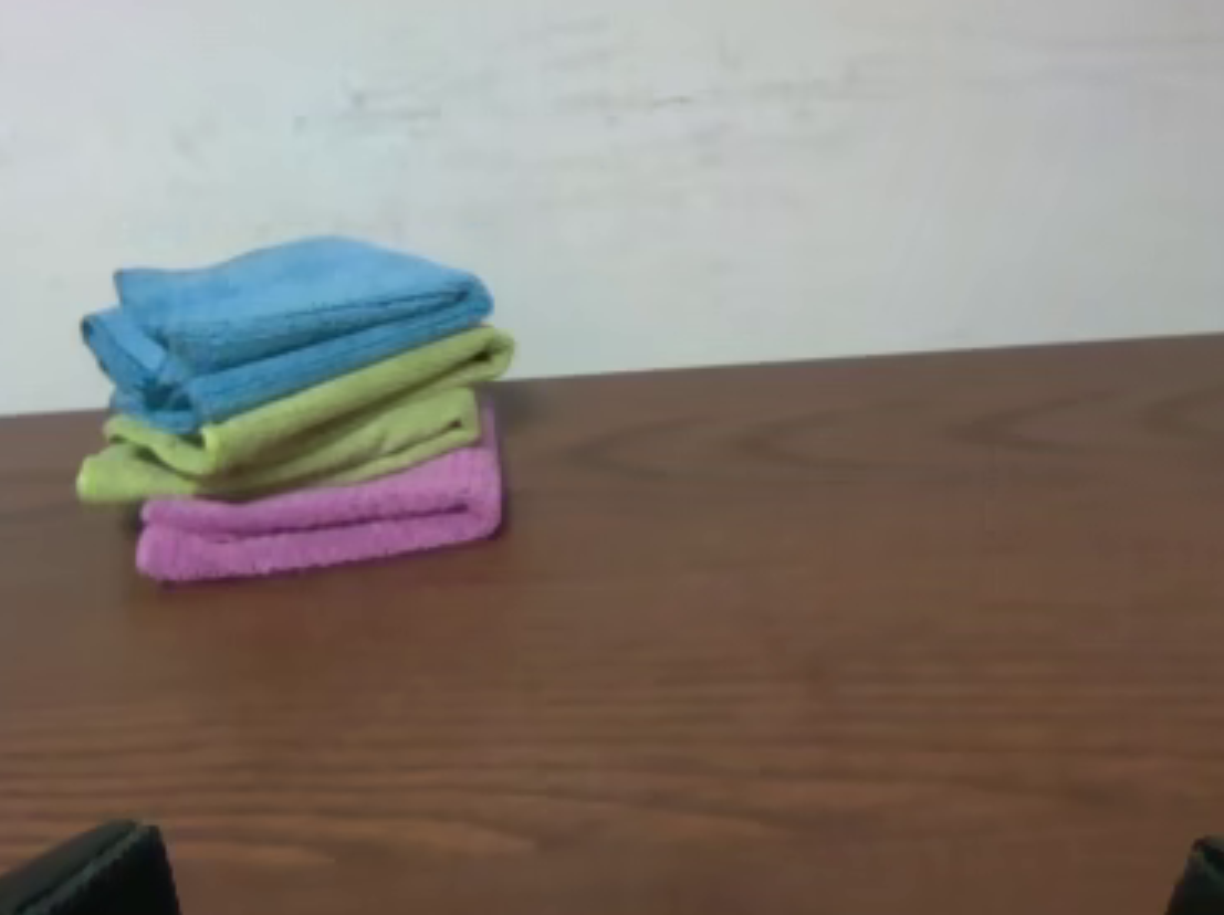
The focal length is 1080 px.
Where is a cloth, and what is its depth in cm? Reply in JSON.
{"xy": [230, 333], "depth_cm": 43.0}
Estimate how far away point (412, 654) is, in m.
0.410
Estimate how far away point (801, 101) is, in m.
0.600
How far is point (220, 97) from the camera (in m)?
0.601
